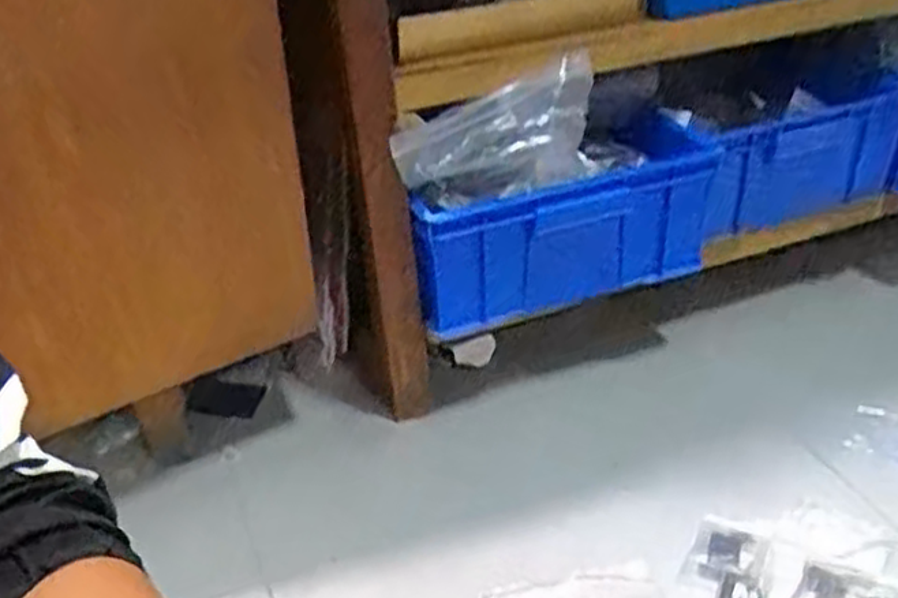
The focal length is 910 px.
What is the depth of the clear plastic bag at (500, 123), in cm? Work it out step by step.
Edge pixels: (393, 164), (594, 75)
Real size ~ 21.6 cm
Size in the image = sqrt((594 - 393)**2 + (164 - 75)**2) = 220 px
Depth = focal length * real size / size in the image = 910 * 21.6 / 220 = 89.3 cm
